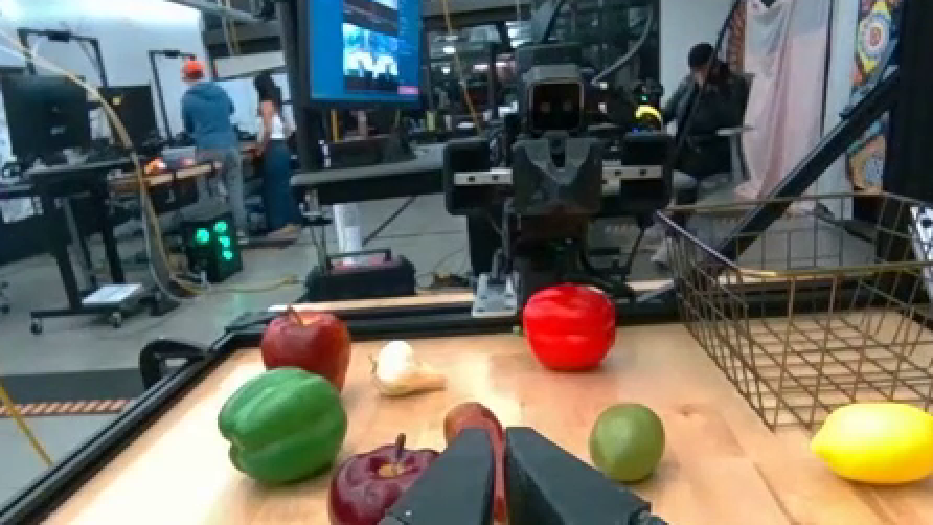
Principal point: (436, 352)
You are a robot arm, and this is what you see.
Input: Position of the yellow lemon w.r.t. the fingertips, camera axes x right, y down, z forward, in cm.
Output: (25.5, 3.5, 29.1)
